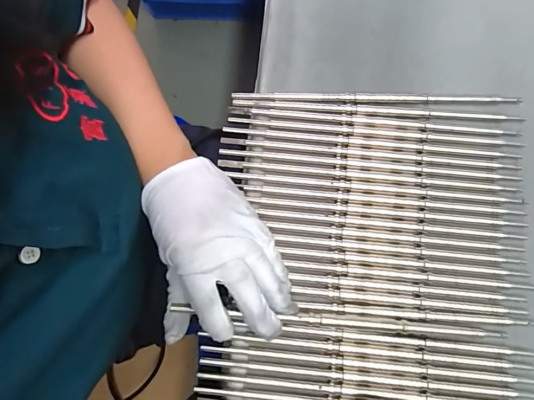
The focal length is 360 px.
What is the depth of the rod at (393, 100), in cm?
32.8
